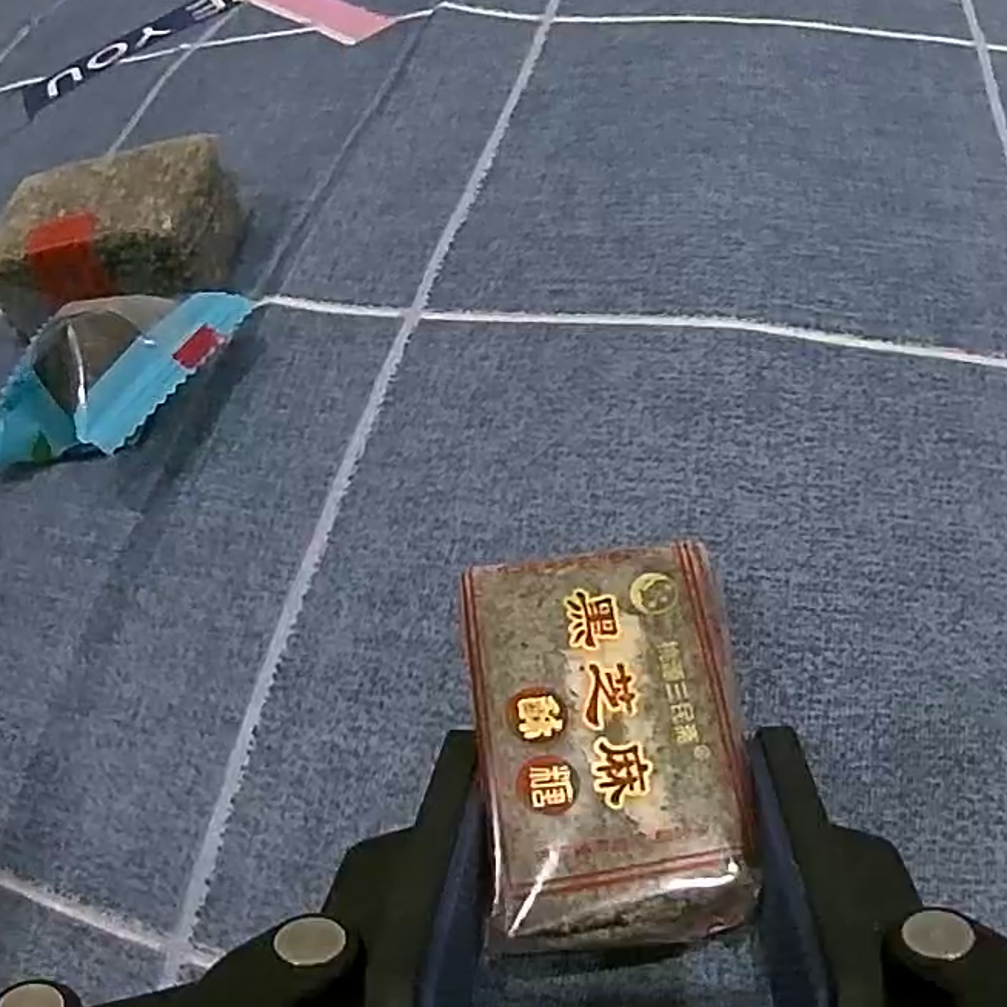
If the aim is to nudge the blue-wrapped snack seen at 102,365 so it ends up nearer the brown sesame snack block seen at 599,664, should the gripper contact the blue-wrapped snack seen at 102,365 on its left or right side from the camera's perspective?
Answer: Left.
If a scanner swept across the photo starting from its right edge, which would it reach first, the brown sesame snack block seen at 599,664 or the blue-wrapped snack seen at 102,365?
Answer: The brown sesame snack block.
